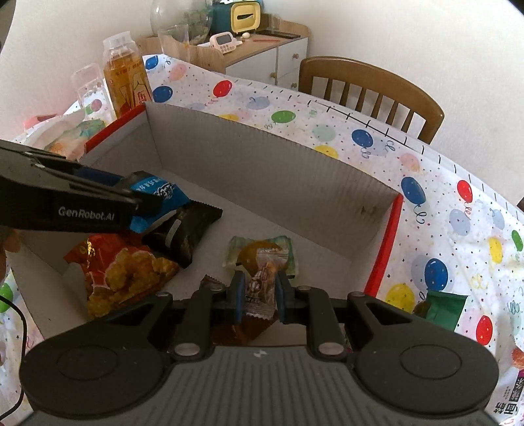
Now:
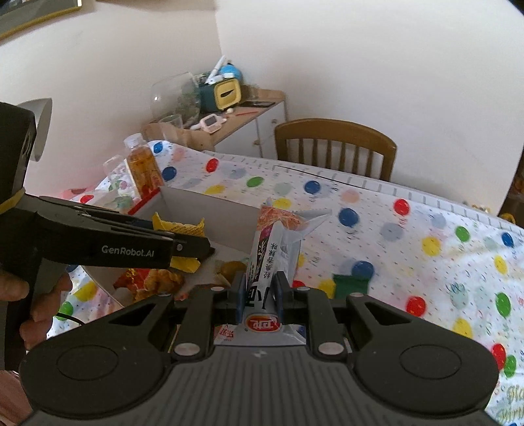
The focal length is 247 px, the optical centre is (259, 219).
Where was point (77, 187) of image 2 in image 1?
[45, 114]
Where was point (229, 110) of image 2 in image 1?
[245, 34]
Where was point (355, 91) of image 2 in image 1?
[394, 45]
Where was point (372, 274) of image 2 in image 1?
[447, 280]
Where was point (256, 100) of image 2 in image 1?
[276, 30]
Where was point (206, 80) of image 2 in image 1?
[222, 0]
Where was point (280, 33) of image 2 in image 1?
out of view
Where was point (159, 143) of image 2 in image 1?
[154, 57]
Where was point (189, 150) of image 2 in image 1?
[193, 67]
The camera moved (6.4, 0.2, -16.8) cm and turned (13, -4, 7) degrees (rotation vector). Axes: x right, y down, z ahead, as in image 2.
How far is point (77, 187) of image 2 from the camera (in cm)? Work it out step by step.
In image 1: (45, 114)
Lens distortion: too large to triangulate
Depth by eye ≈ 67.3 cm
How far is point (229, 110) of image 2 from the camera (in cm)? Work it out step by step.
In image 1: (245, 34)
Lens distortion: too large to triangulate
Depth by eye ≈ 97.2 cm
